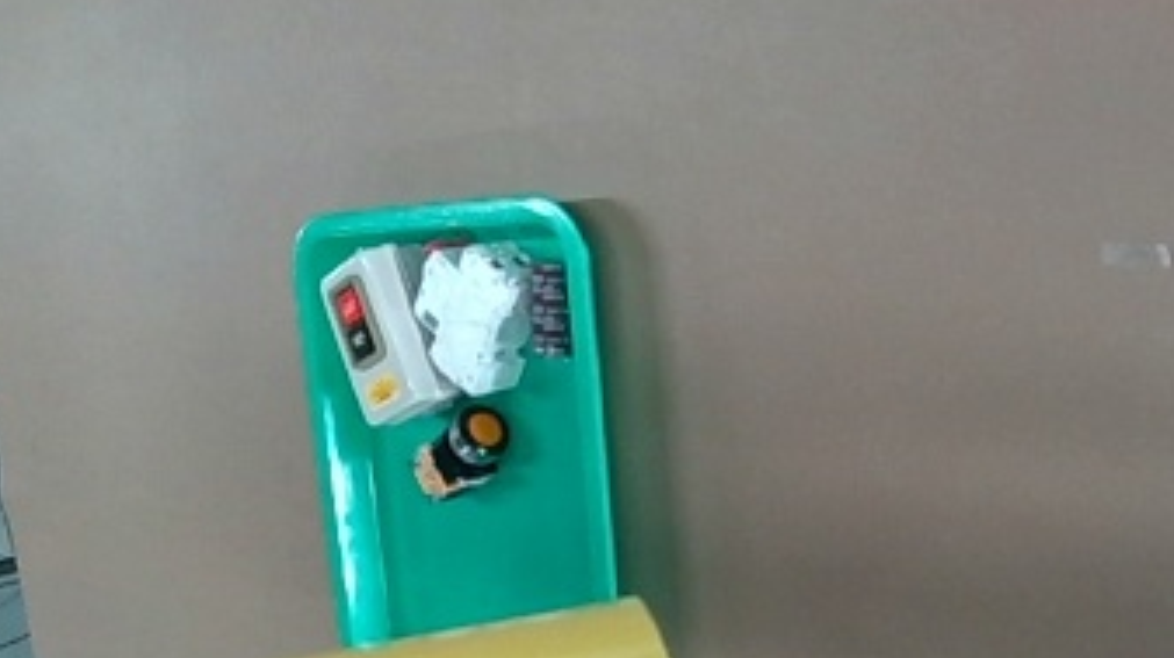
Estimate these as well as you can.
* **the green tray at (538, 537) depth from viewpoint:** 0.812 metres
